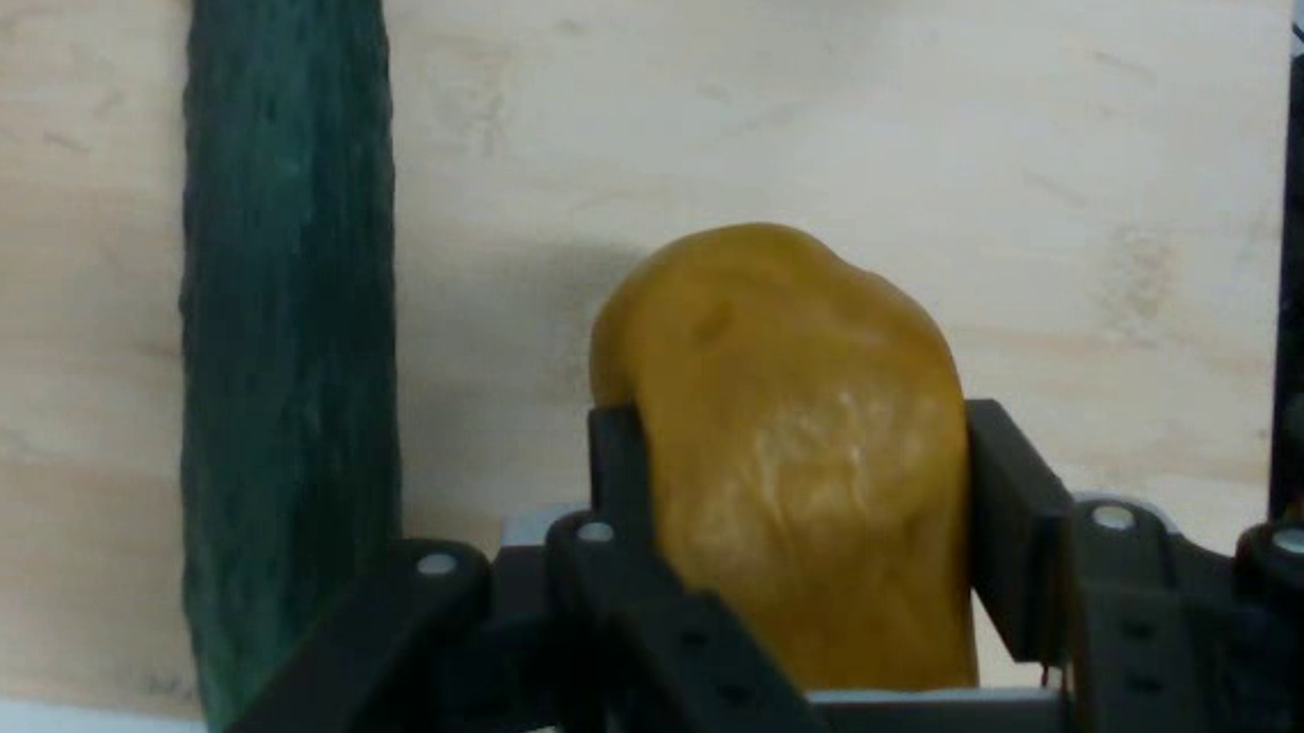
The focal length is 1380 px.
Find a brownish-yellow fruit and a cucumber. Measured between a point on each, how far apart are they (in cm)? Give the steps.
Brownish-yellow fruit: pixel (793, 389), depth: about 17.3 cm
Cucumber: pixel (291, 450), depth: about 23.9 cm
Difference across the image: about 7.8 cm
Depth difference = 23.9 - 17.3 = 6.6 cm
Distance = sqrt(difference across the image^2 + depth difference^2) = sqrt(7.8^2 + 6.6^2) = 10.2 cm
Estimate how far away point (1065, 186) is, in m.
0.281
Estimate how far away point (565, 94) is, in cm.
28.5
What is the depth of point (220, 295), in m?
0.247
